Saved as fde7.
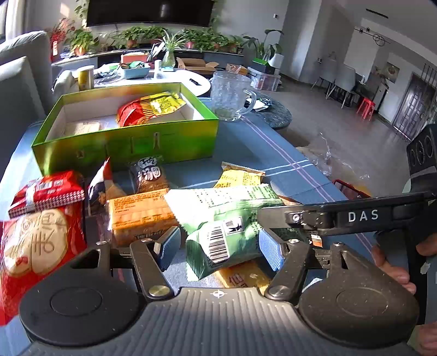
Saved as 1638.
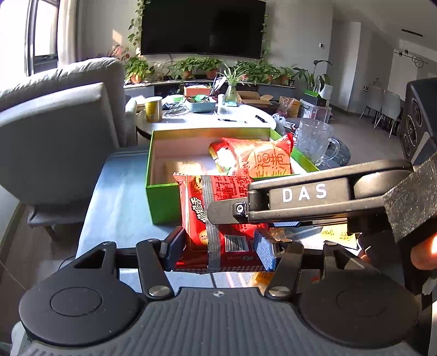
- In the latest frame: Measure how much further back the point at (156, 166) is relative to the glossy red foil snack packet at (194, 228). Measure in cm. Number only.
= 20.0
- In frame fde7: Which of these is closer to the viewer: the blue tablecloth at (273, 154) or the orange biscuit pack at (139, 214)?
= orange biscuit pack
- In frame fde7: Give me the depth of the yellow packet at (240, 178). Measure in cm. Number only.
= 26.4
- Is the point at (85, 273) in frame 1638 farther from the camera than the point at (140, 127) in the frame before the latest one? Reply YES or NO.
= NO
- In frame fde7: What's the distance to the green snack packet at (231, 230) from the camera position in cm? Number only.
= 14.1
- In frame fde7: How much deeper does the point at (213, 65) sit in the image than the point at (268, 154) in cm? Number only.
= 173.9
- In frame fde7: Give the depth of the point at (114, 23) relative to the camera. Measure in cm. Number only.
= 149.4
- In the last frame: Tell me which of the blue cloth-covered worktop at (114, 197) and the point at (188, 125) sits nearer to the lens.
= blue cloth-covered worktop at (114, 197)
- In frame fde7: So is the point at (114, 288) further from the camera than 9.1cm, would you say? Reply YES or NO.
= NO
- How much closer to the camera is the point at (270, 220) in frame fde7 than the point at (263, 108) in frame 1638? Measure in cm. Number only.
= 205.0
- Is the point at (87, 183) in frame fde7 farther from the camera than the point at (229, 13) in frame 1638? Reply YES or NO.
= NO
